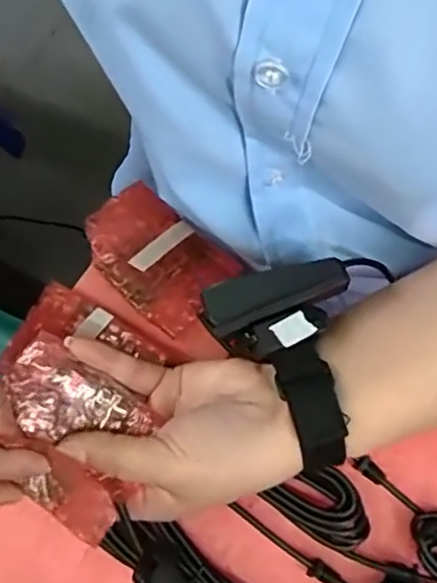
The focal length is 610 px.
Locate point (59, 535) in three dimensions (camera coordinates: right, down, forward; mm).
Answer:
(-94, 145, 359)

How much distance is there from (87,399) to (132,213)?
0.15 metres

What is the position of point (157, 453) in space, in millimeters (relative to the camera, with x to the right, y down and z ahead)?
(-29, 76, 283)

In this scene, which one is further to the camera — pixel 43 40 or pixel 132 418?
pixel 43 40

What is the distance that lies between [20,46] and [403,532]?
1.39m

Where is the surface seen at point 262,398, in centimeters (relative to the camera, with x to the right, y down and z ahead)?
(2.1, 5.1, 29.1)

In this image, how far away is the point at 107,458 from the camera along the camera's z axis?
29.0cm

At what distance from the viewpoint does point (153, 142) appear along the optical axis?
271mm

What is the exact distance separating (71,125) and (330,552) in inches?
54.26

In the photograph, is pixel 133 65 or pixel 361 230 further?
pixel 361 230

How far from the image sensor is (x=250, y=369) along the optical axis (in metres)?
0.31

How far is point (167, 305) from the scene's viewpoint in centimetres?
38.6

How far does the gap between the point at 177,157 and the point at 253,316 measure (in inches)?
3.26

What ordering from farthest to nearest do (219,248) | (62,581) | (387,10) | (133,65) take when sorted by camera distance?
(219,248) → (62,581) → (133,65) → (387,10)

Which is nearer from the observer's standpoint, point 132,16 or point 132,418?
point 132,16

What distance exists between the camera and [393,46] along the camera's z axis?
17.3 cm

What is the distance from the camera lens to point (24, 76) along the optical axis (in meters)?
1.43

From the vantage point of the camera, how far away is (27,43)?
1422mm

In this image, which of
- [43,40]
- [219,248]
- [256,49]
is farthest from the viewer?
[43,40]

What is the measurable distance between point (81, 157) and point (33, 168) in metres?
0.14

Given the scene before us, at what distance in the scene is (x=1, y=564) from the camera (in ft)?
1.17

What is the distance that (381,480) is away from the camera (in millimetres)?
371
